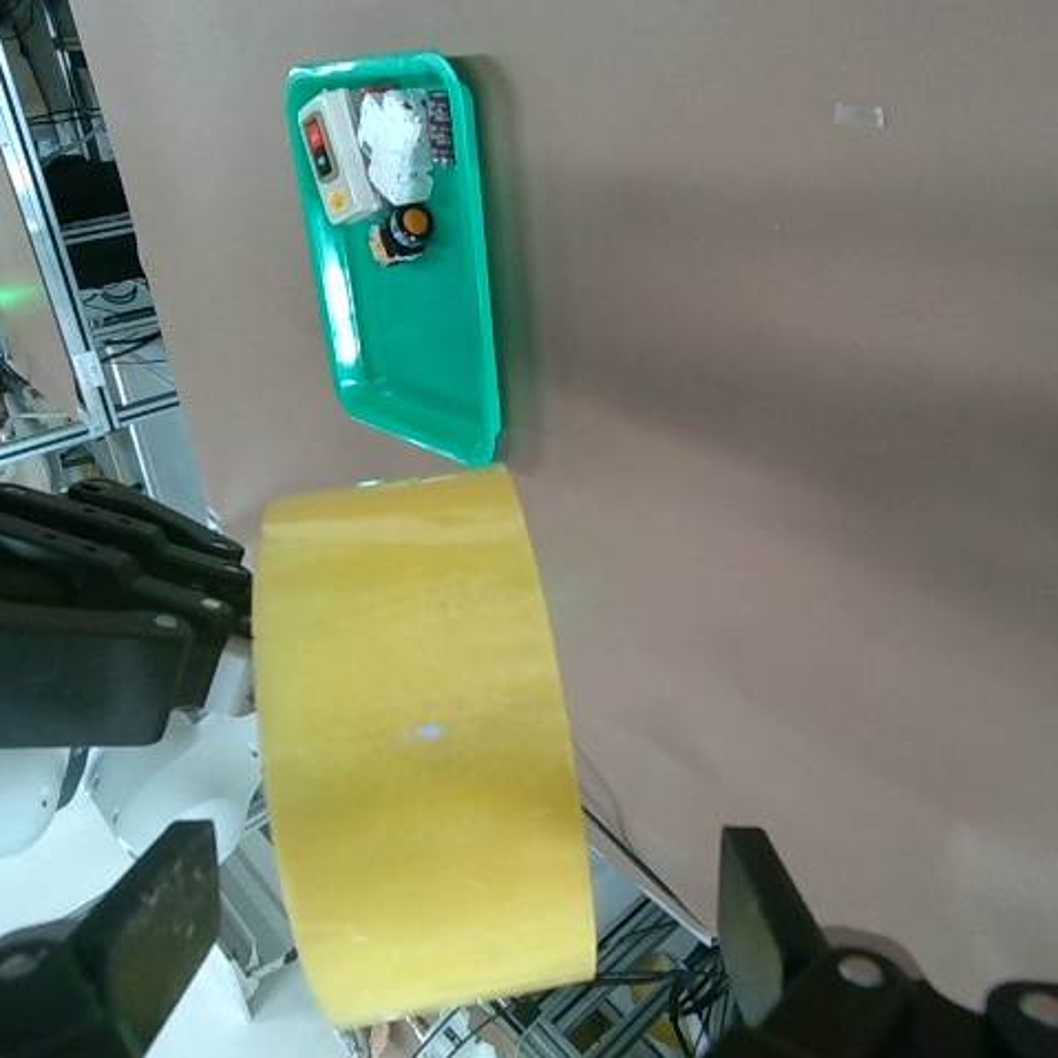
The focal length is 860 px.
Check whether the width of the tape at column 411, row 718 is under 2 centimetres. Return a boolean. false
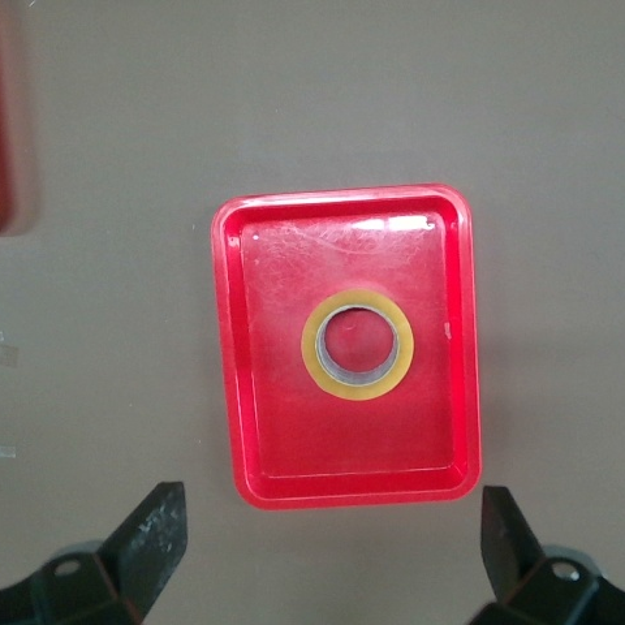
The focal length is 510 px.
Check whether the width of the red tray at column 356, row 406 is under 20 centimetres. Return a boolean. false
